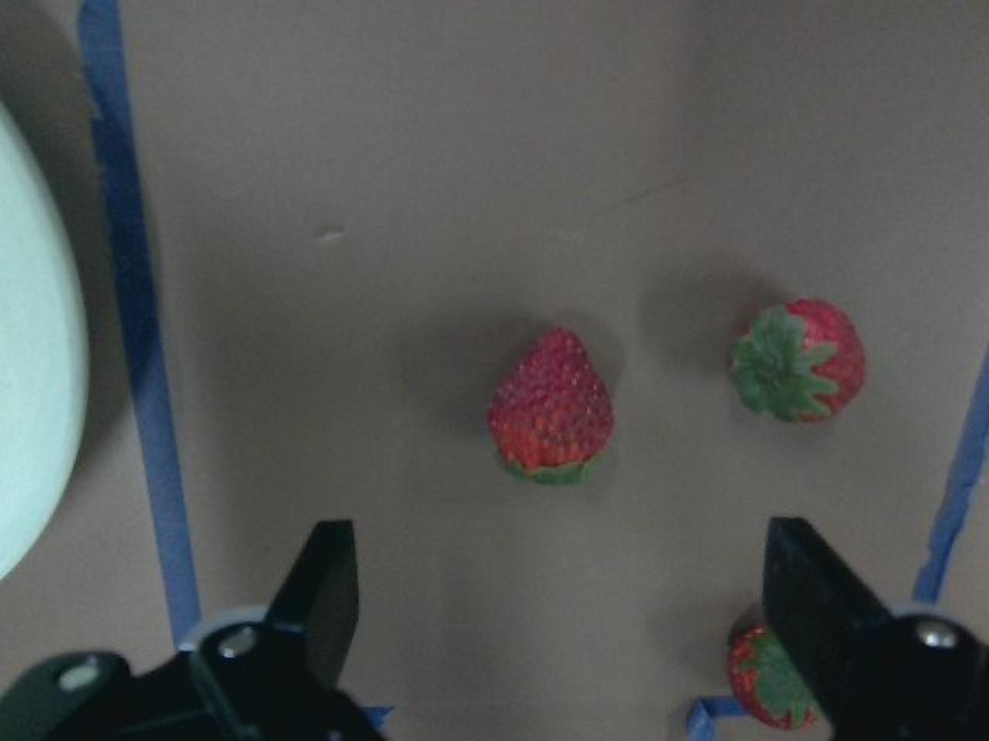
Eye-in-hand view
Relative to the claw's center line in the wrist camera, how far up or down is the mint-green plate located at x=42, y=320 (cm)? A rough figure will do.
5 centimeters up
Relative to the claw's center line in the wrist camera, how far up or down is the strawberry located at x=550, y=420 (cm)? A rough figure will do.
2 centimeters up
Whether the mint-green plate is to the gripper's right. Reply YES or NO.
NO
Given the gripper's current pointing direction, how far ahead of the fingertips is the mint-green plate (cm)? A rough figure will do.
2 centimeters
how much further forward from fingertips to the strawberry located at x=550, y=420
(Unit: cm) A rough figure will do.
2 centimeters
